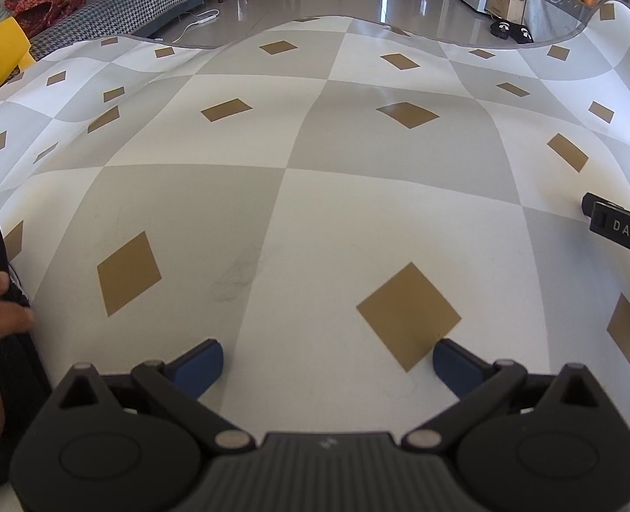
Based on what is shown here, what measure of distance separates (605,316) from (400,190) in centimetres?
17.3

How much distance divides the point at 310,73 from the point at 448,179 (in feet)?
0.77

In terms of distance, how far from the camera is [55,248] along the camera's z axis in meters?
0.20

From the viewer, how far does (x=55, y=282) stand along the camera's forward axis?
0.595ft

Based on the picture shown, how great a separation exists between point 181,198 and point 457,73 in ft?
1.39

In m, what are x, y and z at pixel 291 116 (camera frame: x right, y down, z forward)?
(-0.021, -0.121, 0.264)

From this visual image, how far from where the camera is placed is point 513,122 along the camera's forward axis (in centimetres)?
26.4

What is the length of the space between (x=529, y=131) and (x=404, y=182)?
0.576ft

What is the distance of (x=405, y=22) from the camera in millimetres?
1375

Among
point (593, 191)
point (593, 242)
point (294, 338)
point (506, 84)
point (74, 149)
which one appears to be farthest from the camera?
point (506, 84)

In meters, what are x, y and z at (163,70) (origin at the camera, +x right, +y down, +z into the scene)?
(-0.313, -0.381, 0.533)

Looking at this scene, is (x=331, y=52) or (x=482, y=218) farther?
(x=331, y=52)

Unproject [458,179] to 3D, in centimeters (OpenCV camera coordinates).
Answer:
(10.4, -5.7, 21.6)

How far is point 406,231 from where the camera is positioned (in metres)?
0.19

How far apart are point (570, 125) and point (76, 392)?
0.48 metres

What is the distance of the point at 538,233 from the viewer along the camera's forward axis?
0.19 meters

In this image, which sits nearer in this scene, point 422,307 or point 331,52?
point 422,307

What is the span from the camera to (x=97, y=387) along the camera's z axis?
70 mm

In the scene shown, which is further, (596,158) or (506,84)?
(506,84)

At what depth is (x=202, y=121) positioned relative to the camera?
10.85 inches

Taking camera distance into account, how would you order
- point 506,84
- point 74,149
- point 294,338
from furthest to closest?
point 506,84, point 74,149, point 294,338

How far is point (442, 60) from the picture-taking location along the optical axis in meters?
0.42

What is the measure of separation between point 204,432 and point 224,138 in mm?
238
